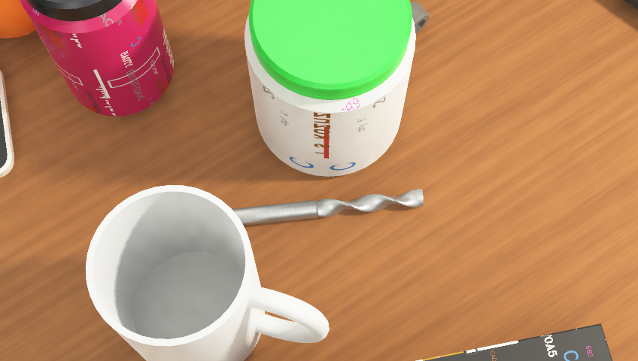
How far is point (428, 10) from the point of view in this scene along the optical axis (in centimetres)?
56.7

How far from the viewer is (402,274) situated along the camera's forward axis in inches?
20.04

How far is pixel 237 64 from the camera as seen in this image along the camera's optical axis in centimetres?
55.4

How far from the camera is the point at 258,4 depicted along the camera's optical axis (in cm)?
44.0

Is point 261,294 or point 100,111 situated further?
point 100,111

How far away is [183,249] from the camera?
0.50 meters

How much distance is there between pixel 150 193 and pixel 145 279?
99 millimetres

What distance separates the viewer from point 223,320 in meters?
0.40

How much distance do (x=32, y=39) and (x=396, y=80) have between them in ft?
0.79

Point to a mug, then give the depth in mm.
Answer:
[187, 280], 504 mm

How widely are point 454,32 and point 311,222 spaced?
147 millimetres

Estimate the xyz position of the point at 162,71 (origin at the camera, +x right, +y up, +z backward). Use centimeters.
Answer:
(-8.8, 6.1, -52.3)

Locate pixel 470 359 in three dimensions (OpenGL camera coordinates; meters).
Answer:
(0.074, -0.087, -0.453)

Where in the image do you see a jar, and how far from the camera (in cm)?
(329,79), 42.7 cm

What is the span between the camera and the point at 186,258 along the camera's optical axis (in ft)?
1.67

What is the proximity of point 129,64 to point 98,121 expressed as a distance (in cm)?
6.7

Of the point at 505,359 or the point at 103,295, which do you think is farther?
the point at 505,359

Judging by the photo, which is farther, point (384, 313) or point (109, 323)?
point (384, 313)

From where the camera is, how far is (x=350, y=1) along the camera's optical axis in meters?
0.44
